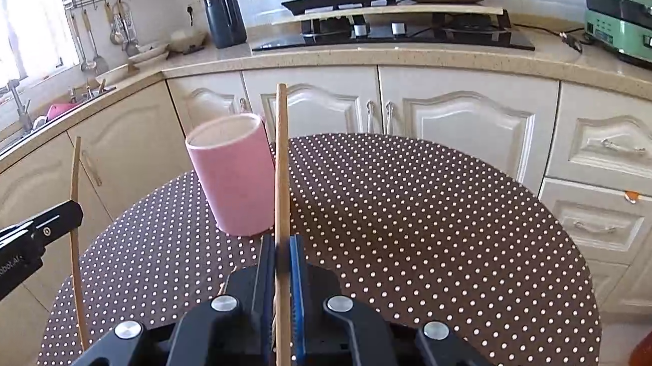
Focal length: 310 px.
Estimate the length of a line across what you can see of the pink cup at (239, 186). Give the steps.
True size ≈ 13.5 cm
Edges: (219, 118), (253, 235)
Apparent size = √((253 - 219)² + (235 - 118)²) = 122 px
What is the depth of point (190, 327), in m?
0.07
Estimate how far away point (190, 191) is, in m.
0.44
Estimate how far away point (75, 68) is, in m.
1.26
